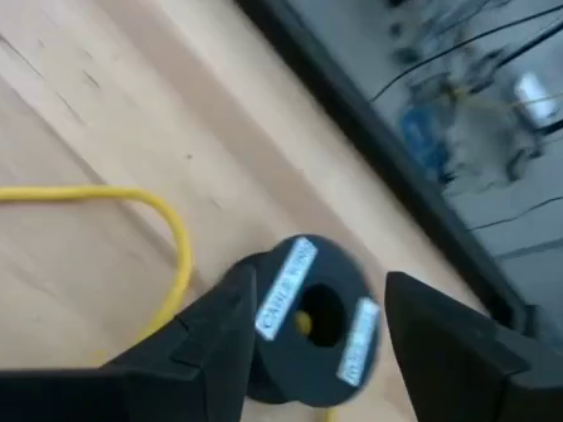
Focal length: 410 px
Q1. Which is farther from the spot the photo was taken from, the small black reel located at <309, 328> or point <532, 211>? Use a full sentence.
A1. Between the small black reel located at <309, 328> and point <532, 211>, the more distant from the lens is point <532, 211>.

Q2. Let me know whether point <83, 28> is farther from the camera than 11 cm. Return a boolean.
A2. True

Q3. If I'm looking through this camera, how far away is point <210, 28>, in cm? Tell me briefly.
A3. The depth of point <210, 28> is 22.7 cm.

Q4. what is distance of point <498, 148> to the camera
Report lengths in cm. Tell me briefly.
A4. Point <498, 148> is at a depth of 226.3 cm.

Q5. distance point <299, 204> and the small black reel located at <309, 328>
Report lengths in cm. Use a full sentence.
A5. As the crow flies, point <299, 204> to the small black reel located at <309, 328> is 7.4 cm.

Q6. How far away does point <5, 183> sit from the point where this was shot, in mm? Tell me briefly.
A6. Point <5, 183> is at a depth of 143 mm.

